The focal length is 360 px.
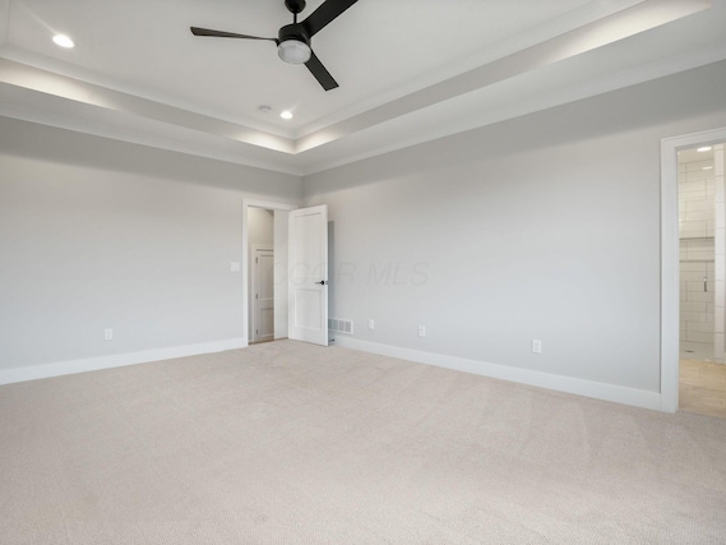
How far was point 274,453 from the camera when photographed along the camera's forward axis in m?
2.17

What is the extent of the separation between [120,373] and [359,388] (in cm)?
257

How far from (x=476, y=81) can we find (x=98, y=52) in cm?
331

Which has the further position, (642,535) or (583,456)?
(583,456)

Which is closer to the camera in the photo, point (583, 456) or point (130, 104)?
point (583, 456)

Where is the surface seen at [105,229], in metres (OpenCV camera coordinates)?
(-2.93, -0.49, 3.94)

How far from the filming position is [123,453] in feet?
6.92

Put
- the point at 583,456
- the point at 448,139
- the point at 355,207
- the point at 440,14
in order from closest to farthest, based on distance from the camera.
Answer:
the point at 583,456 < the point at 440,14 < the point at 448,139 < the point at 355,207

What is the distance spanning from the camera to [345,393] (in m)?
3.26

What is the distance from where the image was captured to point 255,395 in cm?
318

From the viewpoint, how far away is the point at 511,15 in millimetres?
2752

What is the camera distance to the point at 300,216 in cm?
565

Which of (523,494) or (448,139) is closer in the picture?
(523,494)

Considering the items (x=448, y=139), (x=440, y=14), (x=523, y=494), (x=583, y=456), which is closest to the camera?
(x=523, y=494)

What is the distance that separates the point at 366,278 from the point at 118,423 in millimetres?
3269

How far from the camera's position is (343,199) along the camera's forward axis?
535cm

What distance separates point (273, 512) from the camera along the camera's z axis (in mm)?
1635

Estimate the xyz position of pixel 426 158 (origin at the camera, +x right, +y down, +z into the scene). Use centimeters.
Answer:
(76, -137, 439)

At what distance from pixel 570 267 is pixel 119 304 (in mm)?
4770

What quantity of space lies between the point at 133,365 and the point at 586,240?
488cm

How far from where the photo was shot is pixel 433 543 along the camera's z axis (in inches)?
58.1

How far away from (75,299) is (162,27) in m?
2.86

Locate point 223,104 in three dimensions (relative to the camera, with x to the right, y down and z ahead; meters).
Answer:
(-1.60, -1.93, 4.05)
